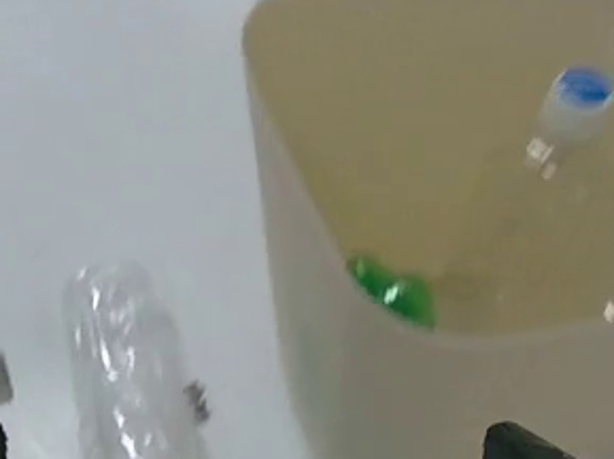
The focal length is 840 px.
| further back: the spot at pixel (551, 194) or the spot at pixel (438, 302) | spot at pixel (438, 302) |
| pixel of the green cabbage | not visible |
| camera depth of the blue cap (metres) | 0.42 |
